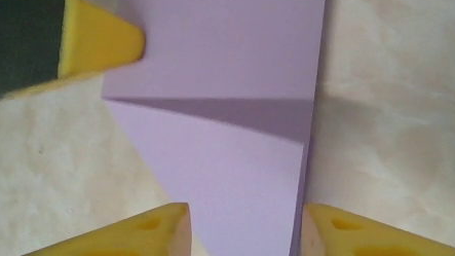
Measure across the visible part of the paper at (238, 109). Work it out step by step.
Physical size ≈ 9.8 cm
Opposite edges: (104, 94), (311, 118)
Apparent size = √((311 − 104)² + (118 − 94)²) = 208 px
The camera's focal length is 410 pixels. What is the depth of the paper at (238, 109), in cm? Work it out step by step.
Distance from the camera = focal length × physical size ÷ apparent size = 410 × 9.8 ÷ 208 = 19.3 cm
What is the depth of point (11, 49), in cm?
15.8
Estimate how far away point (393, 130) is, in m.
0.17
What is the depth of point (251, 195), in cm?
17.8
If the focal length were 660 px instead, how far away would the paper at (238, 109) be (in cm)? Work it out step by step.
Distance from the camera = focal length × physical size ÷ apparent size = 660 × 9.8 ÷ 208 = 31.1 cm
